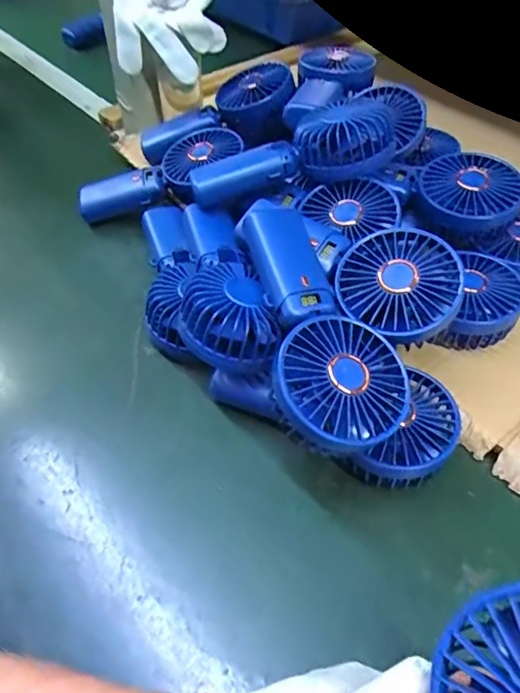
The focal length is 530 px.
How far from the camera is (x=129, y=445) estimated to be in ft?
1.299

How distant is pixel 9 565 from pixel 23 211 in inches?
26.98

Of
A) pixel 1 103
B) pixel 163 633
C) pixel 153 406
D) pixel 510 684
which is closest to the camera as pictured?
pixel 510 684

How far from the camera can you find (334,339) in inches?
13.47

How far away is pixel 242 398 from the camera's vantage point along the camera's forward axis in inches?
16.40

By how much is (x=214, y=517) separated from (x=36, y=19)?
4.144 ft

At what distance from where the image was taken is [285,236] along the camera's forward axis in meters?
0.387

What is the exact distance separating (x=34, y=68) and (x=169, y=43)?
0.372m

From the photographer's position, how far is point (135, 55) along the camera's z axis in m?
0.565

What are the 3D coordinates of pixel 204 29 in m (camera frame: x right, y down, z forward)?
(-0.056, -0.320, 0.532)

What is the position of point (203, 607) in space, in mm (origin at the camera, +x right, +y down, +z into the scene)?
(-35, 162, 327)

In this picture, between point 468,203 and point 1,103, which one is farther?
point 1,103

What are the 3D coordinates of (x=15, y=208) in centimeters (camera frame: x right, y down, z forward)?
(-39.7, -22.3, 85.9)

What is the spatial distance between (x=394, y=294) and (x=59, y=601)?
0.294m

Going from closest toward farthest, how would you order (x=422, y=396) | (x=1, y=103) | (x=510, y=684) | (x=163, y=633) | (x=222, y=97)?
(x=510, y=684), (x=163, y=633), (x=422, y=396), (x=222, y=97), (x=1, y=103)

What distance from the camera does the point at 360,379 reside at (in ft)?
1.073

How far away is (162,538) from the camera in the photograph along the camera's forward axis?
1.158 feet

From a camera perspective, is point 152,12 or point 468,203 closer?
point 468,203

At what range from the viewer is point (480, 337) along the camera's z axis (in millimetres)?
414

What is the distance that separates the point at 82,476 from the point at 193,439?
0.083m

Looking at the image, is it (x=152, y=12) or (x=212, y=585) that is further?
(x=152, y=12)

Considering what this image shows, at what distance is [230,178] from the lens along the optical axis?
1.471 feet

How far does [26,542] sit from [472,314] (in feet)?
1.184
